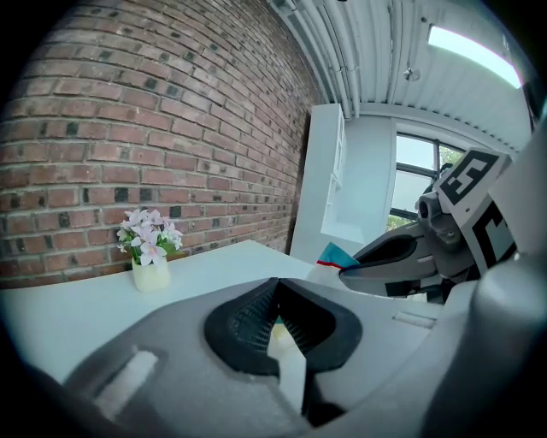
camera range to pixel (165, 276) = 25.8 cm
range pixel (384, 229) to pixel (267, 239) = 193.5 cm
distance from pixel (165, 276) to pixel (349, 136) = 262.4 cm
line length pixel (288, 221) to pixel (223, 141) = 85.2 cm
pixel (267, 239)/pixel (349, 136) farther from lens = pixel (349, 136)
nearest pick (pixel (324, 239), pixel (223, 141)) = pixel (223, 141)
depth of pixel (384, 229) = 167.8 cm
